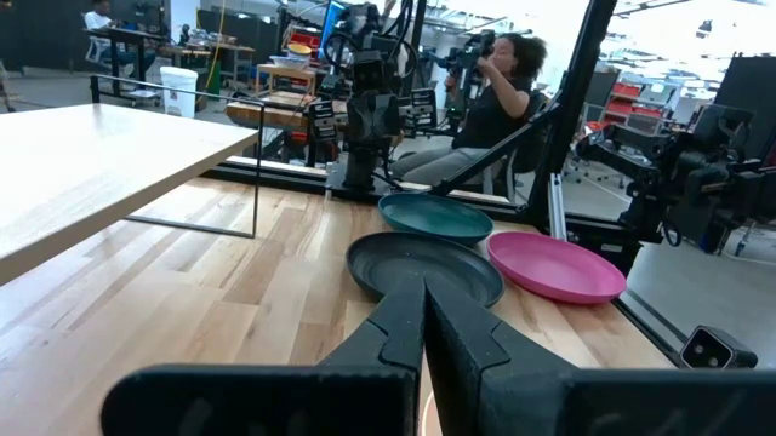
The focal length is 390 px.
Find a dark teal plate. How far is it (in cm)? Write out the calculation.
Location: (424, 213)
Opposite edges: (378, 204), (493, 229)
Span in pixels = √((493 − 378)² + (229 − 204)²) = 118 px
True span ≈ 20.0 cm
Distance from the camera = focal length × true span / span in pixels = 390 × 20.0 / 118 = 66.1 cm
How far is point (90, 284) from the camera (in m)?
0.387
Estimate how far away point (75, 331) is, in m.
0.326
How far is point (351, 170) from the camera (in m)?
0.746
